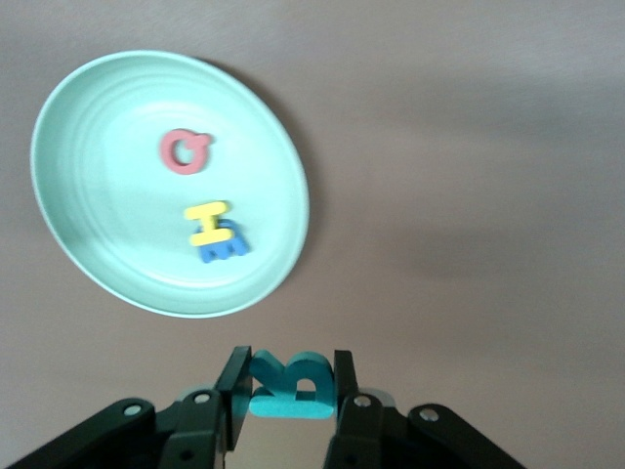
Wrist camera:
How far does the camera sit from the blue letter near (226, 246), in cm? Approx. 30 centimeters
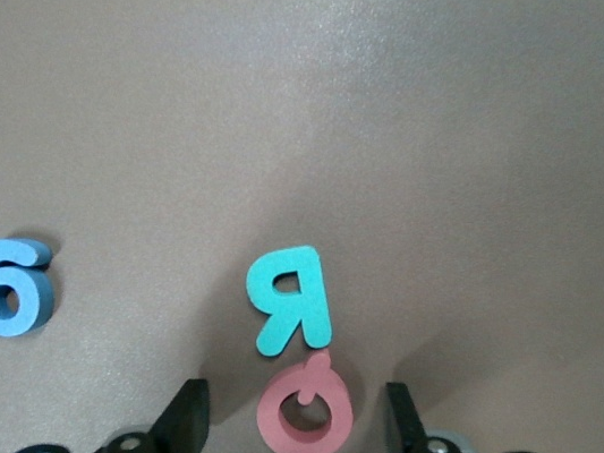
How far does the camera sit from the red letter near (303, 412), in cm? Approx. 15 centimeters
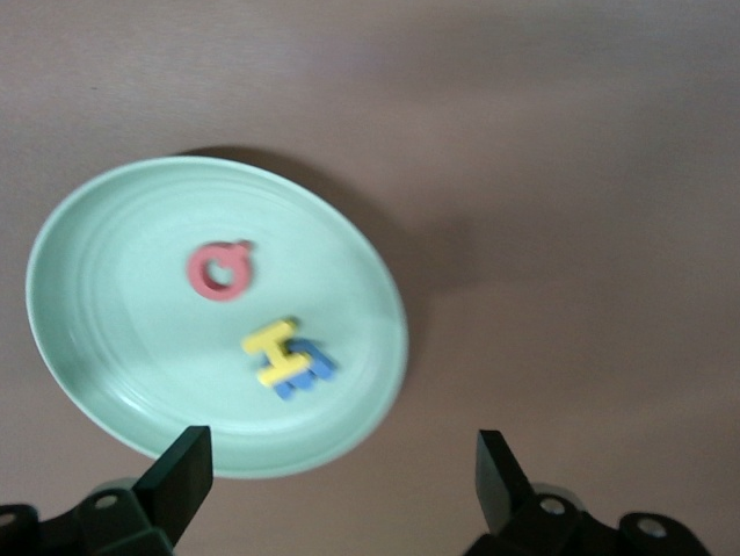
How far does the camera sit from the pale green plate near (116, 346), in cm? Approx. 27 centimeters
